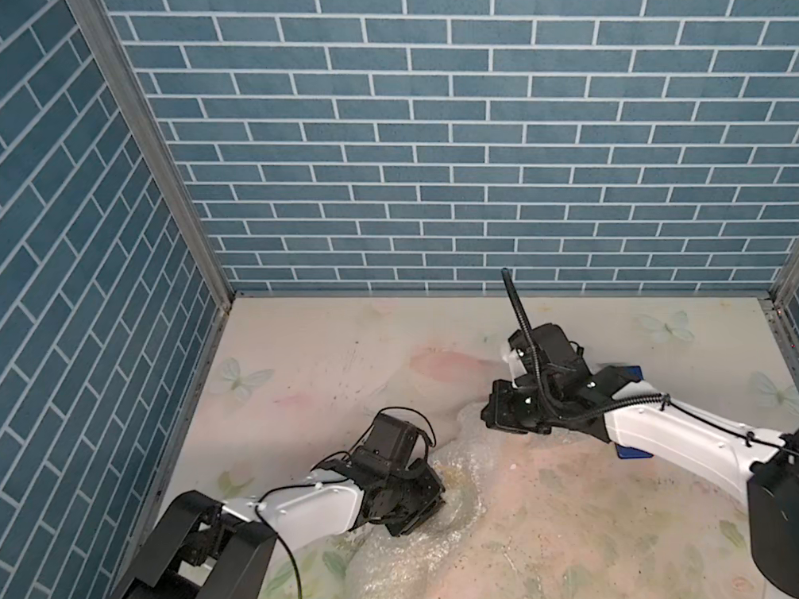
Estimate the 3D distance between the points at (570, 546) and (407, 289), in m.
0.641
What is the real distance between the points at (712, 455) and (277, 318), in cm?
92.8
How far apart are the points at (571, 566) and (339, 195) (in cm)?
75.7
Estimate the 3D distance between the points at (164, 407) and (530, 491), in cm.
66.8
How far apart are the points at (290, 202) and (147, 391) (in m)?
0.417
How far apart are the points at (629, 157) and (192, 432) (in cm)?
90.2
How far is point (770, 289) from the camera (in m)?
1.279
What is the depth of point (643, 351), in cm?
117.2
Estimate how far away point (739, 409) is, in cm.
104.8
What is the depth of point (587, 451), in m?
1.003
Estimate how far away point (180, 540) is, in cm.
46.9
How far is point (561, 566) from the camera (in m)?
0.875
